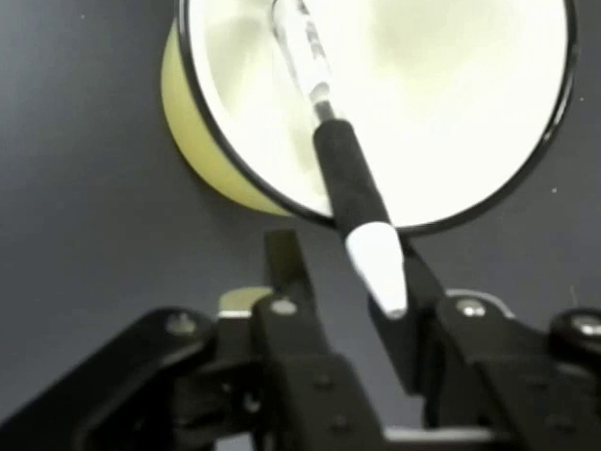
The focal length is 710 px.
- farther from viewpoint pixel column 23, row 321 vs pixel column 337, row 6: Pixel column 23, row 321.
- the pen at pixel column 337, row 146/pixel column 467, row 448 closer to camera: Pixel column 467, row 448.
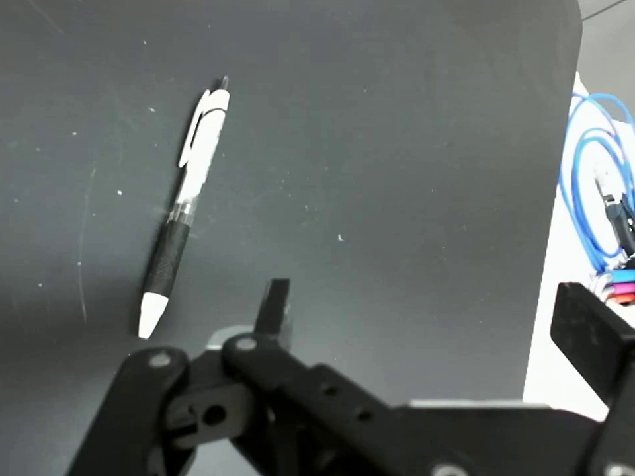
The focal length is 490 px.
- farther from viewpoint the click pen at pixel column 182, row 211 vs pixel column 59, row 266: The click pen at pixel column 182, row 211.
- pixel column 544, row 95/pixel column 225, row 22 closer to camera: Pixel column 225, row 22.
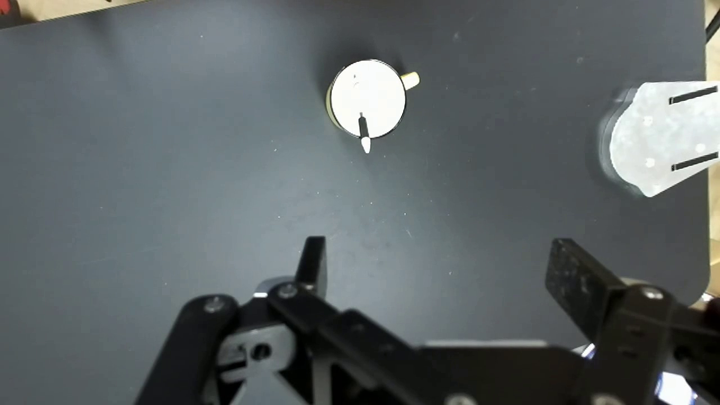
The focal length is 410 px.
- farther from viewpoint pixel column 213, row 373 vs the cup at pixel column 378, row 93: The cup at pixel column 378, row 93.
